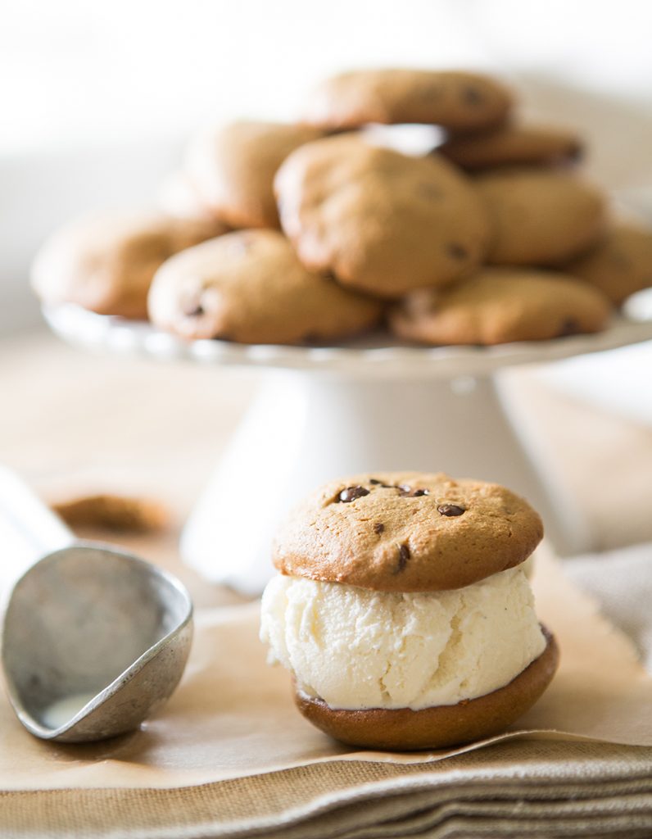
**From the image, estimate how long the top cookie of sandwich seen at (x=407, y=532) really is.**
2.5 in

